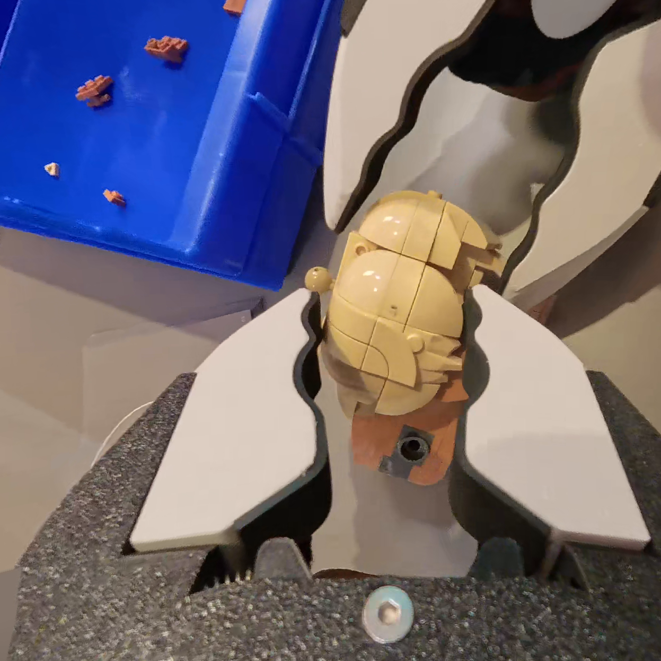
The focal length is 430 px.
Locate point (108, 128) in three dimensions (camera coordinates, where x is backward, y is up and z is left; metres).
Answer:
(-0.268, 0.119, 0.125)

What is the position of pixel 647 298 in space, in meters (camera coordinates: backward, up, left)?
(-0.149, 0.013, -0.124)

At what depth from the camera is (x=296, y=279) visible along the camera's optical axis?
0.228 m

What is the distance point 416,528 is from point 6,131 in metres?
0.356

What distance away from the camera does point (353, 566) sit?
0.632 ft

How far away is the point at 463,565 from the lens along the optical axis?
170mm

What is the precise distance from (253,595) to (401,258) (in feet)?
0.301

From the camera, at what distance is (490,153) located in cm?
18.6

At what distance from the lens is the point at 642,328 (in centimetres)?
14.8

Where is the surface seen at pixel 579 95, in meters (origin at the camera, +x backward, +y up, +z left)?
(-0.096, 0.058, -0.062)

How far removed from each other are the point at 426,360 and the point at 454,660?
0.262 ft

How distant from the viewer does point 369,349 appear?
120 mm

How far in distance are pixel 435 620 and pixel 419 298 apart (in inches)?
3.23

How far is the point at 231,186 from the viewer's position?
160mm

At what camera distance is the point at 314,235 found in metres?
0.227

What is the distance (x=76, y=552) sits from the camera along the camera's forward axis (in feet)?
0.218
